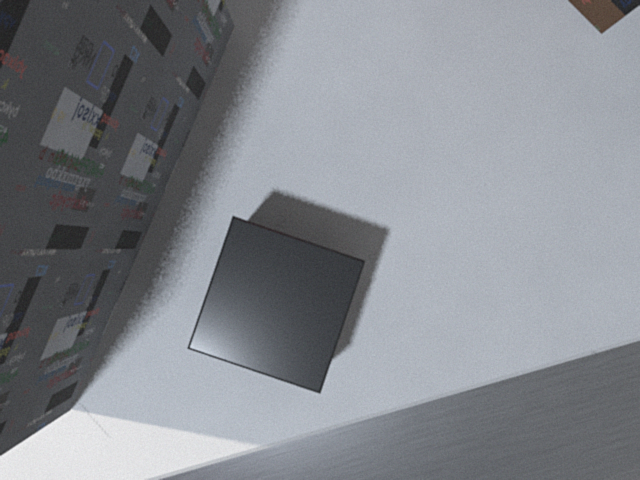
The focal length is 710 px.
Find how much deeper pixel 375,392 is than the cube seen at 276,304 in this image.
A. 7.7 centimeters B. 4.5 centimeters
B
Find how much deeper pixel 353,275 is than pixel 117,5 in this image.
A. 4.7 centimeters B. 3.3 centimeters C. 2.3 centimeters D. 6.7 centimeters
D
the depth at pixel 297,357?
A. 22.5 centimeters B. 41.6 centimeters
A
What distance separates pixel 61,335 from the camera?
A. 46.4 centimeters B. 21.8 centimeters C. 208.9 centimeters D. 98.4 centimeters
B
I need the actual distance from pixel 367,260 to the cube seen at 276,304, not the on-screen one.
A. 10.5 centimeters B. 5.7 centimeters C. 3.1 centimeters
B
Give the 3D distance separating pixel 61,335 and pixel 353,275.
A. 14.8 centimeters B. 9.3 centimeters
B
